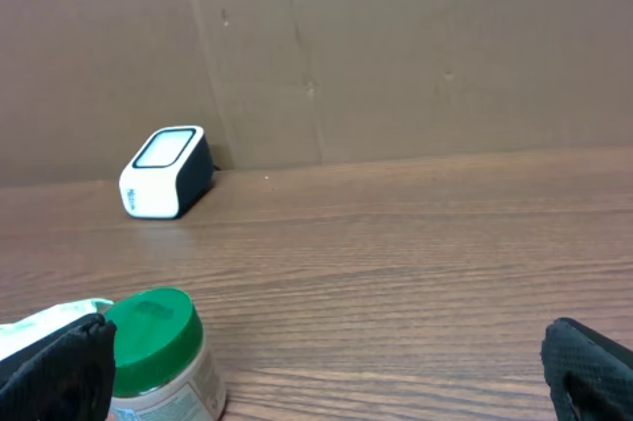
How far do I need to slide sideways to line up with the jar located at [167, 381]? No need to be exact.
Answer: 0.10 m to the left, roughly.
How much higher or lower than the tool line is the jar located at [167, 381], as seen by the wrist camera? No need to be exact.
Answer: Target offset 0.14 m down.
